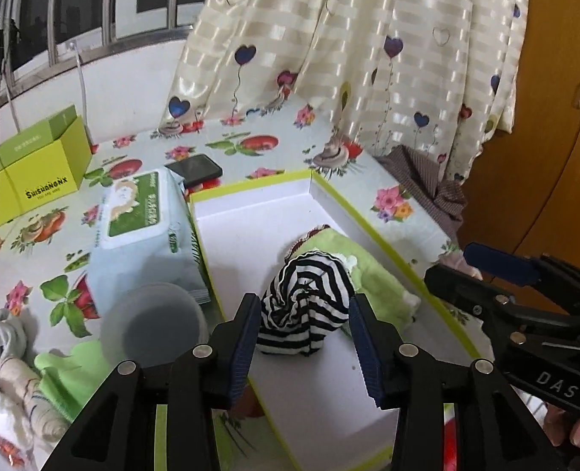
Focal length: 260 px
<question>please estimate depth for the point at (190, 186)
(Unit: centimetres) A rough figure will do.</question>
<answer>Its depth is about 33 cm.</answer>
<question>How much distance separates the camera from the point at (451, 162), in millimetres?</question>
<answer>Estimated at 742 mm.</answer>
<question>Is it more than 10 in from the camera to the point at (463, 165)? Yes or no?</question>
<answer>yes</answer>
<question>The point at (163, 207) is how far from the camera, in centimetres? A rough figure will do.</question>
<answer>About 20 cm from the camera.</answer>
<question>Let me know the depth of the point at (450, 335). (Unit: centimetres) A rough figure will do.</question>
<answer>It's 17 cm away.</answer>
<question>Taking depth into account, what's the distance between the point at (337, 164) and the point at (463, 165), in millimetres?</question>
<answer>roughly 624 mm</answer>
